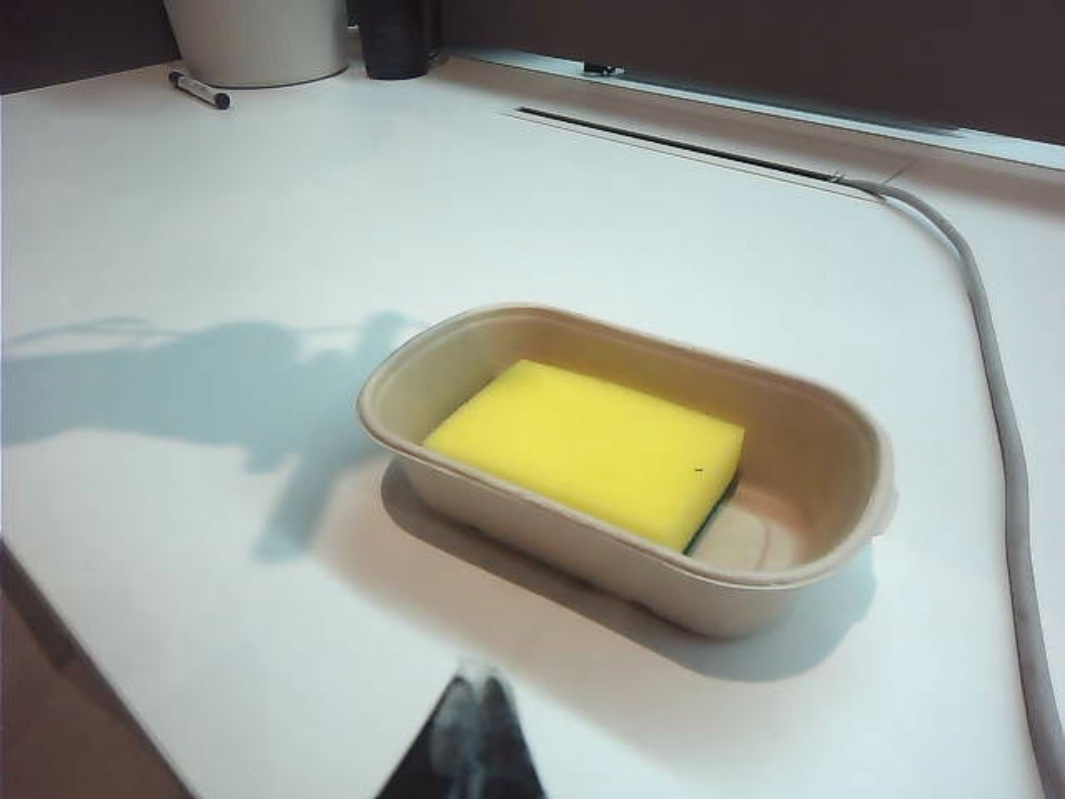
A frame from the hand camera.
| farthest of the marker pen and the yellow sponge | The marker pen |
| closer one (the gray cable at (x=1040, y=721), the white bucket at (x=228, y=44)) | The gray cable |
